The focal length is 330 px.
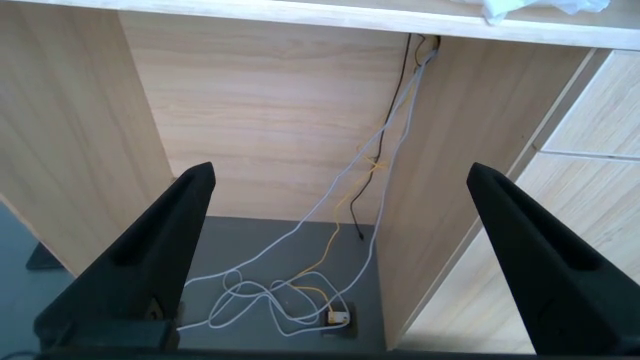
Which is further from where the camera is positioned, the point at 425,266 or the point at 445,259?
the point at 425,266

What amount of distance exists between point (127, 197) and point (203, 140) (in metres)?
0.274

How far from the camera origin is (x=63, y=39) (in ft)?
2.090

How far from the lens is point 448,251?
0.663 meters

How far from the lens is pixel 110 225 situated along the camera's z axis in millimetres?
821

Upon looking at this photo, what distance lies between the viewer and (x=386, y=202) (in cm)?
113.0

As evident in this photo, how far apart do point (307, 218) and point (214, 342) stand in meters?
0.514

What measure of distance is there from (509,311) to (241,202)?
0.887 m

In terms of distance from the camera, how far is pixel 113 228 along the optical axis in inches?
32.99

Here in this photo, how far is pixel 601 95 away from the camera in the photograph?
14.25 inches

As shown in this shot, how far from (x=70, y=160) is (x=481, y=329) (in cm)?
100.3

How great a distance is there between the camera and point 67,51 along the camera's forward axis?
648 millimetres

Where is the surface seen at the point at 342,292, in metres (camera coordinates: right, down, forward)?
(0.069, 0.332, 1.093)

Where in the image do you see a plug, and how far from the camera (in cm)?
(338, 319), 107.5 cm

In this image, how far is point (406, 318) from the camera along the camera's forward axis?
88.3 centimetres

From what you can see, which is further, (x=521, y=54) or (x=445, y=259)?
(x=445, y=259)

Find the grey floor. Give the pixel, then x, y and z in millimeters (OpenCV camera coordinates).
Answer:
[235,245], at (-306, 203, 1219)

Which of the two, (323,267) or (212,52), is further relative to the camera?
(323,267)

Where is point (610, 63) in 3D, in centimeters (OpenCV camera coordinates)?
(28.5, -12.5, 33.8)
